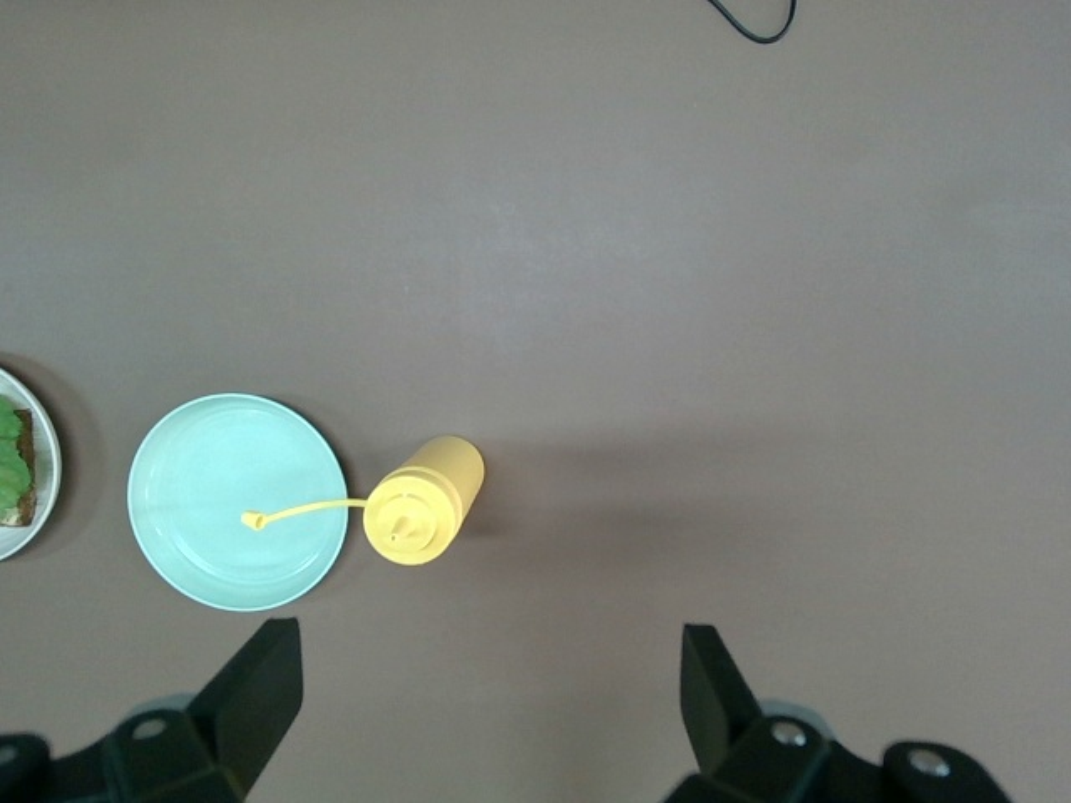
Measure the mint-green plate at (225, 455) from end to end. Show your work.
Actual size ≈ 19.7 cm
Endpoints: (237, 393), (237, 609)
Size in the image = 609 - 393 = 216 px
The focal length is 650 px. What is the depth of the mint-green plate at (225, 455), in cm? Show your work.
Distance = focal length * actual size / size in the image = 650 * 19.7 / 216 = 59.3 cm
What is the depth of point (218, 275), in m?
0.58
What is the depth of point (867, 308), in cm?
56.5
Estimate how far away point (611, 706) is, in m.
0.61
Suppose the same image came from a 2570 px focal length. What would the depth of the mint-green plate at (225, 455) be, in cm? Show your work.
Distance = focal length * actual size / size in the image = 2570 * 19.7 / 216 = 234.4 cm
